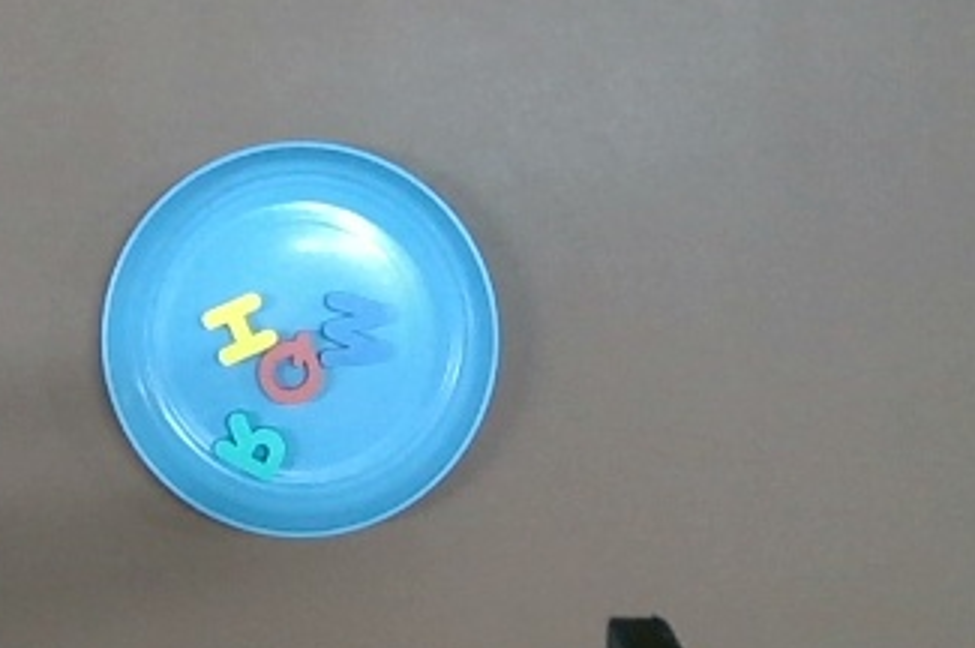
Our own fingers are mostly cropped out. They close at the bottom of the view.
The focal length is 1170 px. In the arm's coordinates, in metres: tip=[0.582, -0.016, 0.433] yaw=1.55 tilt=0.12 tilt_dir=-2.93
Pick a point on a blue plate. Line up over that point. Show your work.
Blue plate: pixel (415, 388)
Spot straight below the gripper: (341, 336)
Gap right in the image: about 0.038 m
Gap up in the image: about -0.027 m
Image right, in the arm's axes = (cos(yaw), sin(yaw)) = (cos(1.55), sin(1.55)) = (0.021, 1.000)
Image up, in the arm's axes = (-sin(yaw), cos(yaw)) = (-1.000, 0.021)
Move = gap right * image right + gap up * image up = 0.038 * (0.021, 1.000) + (-0.027) * (-1.000, 0.021) = (0.028, 0.037) m
Goal = tip + move = (0.582, -0.016) + (0.028, 0.037) = (0.610, 0.021) m
Length of the move = sqrt(0.028^2 + 0.037^2) = 0.046 m
Lined up before moving (within 0.02 m)? 0.046 >= 0.02, so no
